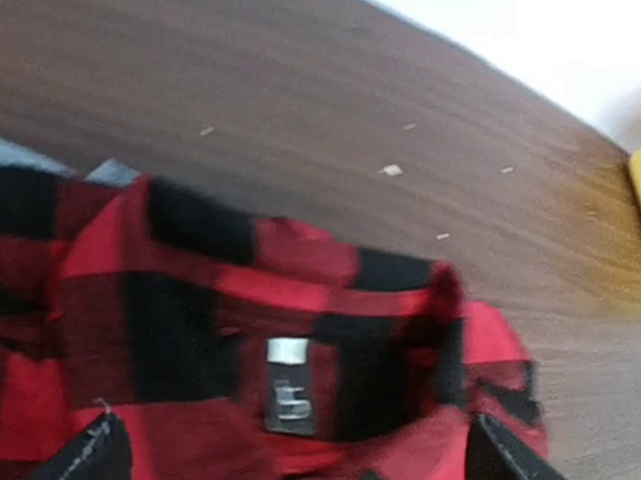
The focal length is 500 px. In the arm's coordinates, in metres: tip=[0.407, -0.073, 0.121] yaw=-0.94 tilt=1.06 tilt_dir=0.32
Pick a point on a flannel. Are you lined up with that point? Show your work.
Flannel: at (66, 297)
Going straight down, the gripper lands at: (214, 448)
Offset right in the picture ≈ -0.047 m
Offset up in the picture ≈ 0.042 m
Picture right, in the arm's axes = (cos(yaw), sin(yaw)) = (cos(-0.94), sin(-0.94)) = (0.590, -0.808)
Picture up, in the arm's axes = (-sin(yaw), cos(yaw)) = (0.808, 0.590)
Move = offset right * picture right + offset up * picture up = -0.047 * (0.590, -0.808) + 0.042 * (0.808, 0.590) = (0.006, 0.063) m
New position = tip + move = (0.407, -0.073) + (0.006, 0.063) = (0.413, -0.010) m
Length of the move = sqrt(0.006^2 + 0.063^2) = 0.063 m
Lined up (within 0.02 m)? 0.063 >= 0.02, so no
